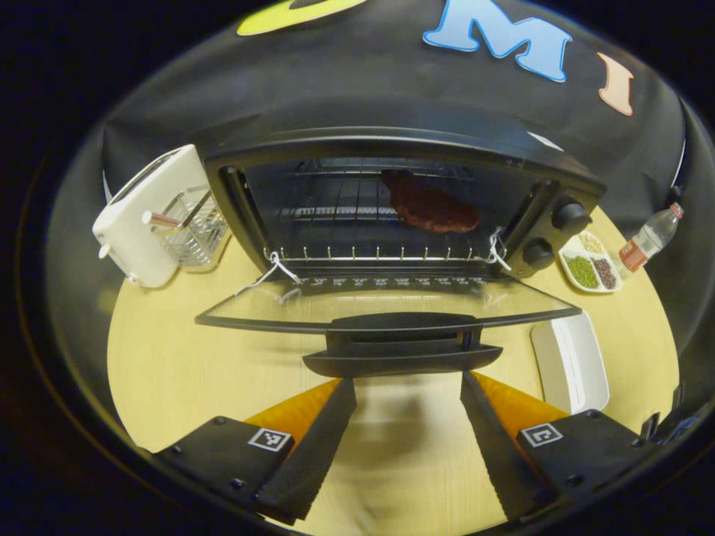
Q: How far is the spot at pixel (x=213, y=222) from me, looking through this camera? (in metres)
A: roughly 0.305 m
Q: Estimate the camera's range to the door handle at (x=401, y=345). (in metres)
A: roughly 0.128 m
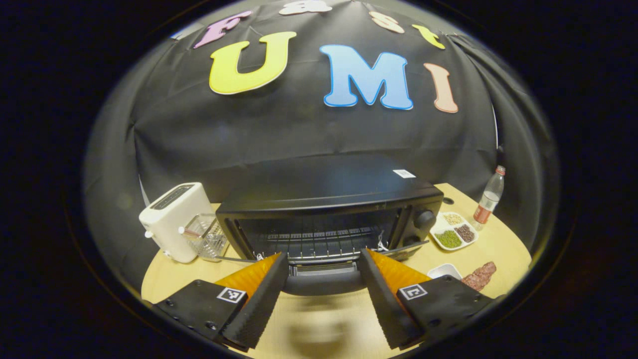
Q: How far is the oven at (x=329, y=209) from me, looking through this camera? (in metres)
A: roughly 0.183 m
Q: Estimate the camera's range to the door at (x=323, y=282). (in metres)
A: roughly 0.125 m
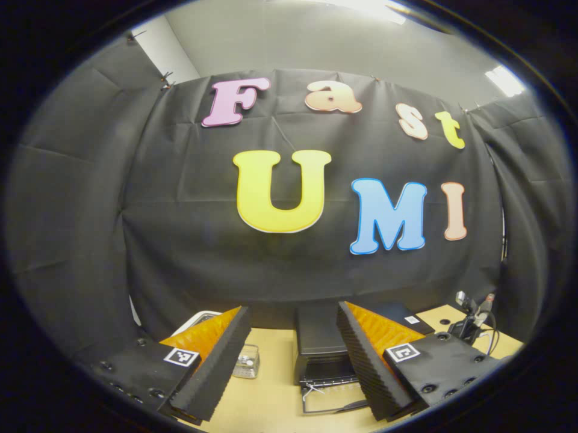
Q: How far is the spot at pixel (x=340, y=291) from me, looking through this camera? (in metres)
A: roughly 0.629 m
Q: Estimate the camera's range to the black oven at (x=319, y=346). (in metres)
A: roughly 0.317 m
